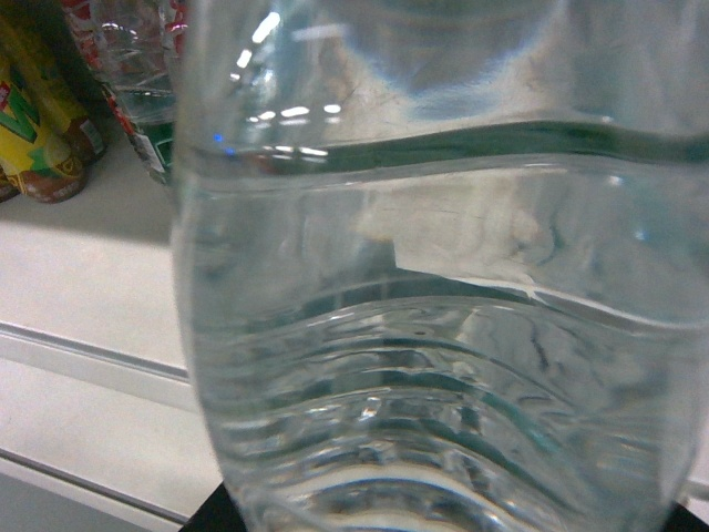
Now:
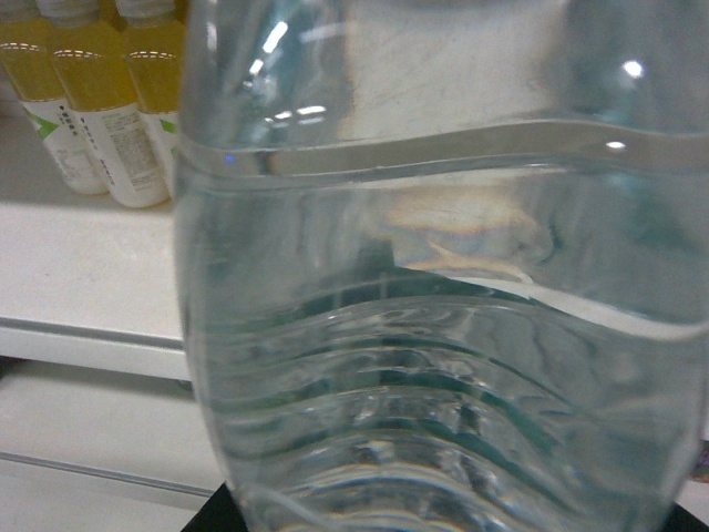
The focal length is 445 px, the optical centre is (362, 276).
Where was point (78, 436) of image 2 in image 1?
[33, 289]
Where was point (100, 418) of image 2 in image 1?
[69, 269]
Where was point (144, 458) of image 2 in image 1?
[117, 321]
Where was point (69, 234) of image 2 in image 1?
out of view
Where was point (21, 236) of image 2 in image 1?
out of view
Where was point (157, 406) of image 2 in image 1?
[151, 255]
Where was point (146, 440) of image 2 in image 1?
[126, 298]
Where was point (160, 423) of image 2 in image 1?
[149, 277]
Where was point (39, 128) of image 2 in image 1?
out of view
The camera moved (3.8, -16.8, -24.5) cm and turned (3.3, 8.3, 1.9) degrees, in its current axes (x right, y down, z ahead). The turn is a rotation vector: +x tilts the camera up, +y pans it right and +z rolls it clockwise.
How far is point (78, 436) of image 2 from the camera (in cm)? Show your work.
In image 1: (33, 289)
Lens distortion: small
With the camera's turn undone = (33, 289) rotated by (-3.3, -8.3, -1.9) degrees = (-80, 332)
Shift in x = -80 - 78 = -158 px
Pixels from centre = -80 - 362 = -442 px
Depth = (focal length × move right - pixels from centre × move ahead) / shift = (445 × 3.8 - (-442) × (-24.5)) / (-158) = (1691 - 10829) / (-158) = -9138 / (-158) = 57.8 cm
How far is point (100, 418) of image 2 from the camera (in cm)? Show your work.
In image 1: (69, 269)
Lens distortion: small
With the camera's turn undone = (69, 269) rotated by (-3.3, -8.3, -1.9) degrees = (-34, 307)
Shift in x = -34 - 100 = -134 px
Pixels from centre = -34 - 362 = -396 px
Depth = (focal length × move right - pixels from centre × move ahead) / shift = (445 × 3.8 - (-396) × (-24.5)) / (-134) = (1691 - 9702) / (-134) = -8011 / (-134) = 59.8 cm
